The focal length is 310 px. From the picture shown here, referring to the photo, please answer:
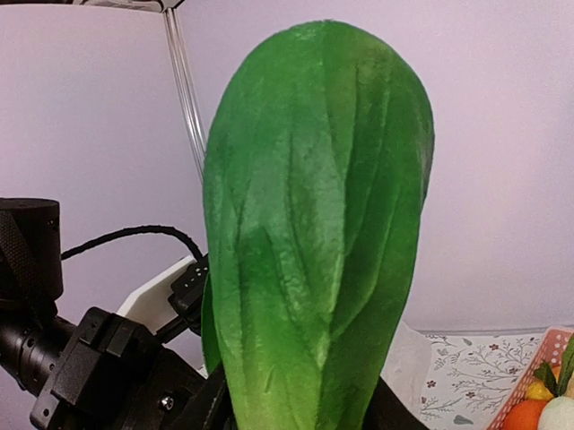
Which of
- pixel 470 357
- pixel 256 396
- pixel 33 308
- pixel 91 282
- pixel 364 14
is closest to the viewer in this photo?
pixel 256 396

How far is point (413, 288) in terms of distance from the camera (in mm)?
583

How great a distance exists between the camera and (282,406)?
0.057 meters

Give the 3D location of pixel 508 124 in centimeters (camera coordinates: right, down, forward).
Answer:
(36.9, -15.0, 40.5)

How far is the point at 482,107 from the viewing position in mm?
424

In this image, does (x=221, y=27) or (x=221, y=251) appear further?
(x=221, y=27)

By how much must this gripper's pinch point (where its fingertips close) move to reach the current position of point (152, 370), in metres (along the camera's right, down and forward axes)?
(-0.063, 0.019, 0.025)

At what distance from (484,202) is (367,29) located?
382mm

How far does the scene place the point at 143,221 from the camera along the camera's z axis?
2.132 ft

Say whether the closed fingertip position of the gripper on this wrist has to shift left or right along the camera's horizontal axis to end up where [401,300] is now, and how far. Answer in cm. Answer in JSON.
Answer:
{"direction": "right", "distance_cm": 2.4}

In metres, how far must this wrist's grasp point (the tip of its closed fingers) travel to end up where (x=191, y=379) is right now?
0.058

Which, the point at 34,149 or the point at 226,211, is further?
the point at 34,149

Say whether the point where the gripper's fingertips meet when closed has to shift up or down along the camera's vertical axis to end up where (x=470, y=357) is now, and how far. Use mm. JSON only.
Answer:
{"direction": "down", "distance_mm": 208}

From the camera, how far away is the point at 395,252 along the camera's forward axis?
63 mm

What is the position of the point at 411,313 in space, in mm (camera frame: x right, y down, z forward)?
(264, 214, 598)

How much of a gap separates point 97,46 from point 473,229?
90.4cm

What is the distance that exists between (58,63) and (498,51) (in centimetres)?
86.1

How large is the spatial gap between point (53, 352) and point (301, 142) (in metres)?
0.165

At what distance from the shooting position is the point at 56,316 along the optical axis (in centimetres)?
14.6

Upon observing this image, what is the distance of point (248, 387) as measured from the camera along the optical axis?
0.062 metres

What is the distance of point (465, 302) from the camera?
523 mm

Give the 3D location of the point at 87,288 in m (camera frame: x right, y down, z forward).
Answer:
(-0.406, 0.151, 0.515)

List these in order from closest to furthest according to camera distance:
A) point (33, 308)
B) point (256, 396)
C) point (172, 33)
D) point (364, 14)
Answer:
1. point (256, 396)
2. point (33, 308)
3. point (364, 14)
4. point (172, 33)

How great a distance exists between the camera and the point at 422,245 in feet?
1.808

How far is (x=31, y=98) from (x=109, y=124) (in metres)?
0.196

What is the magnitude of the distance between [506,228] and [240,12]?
734mm
